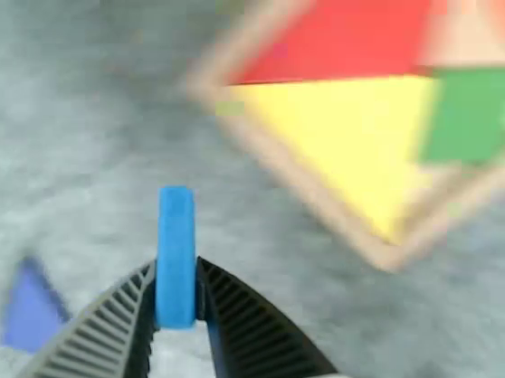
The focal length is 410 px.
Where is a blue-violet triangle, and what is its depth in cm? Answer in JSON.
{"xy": [33, 307], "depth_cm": 21.0}
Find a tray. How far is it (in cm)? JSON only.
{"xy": [306, 177], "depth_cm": 16.0}
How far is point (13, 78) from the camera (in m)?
0.160
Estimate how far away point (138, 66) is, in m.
0.157
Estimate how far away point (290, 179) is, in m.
0.162
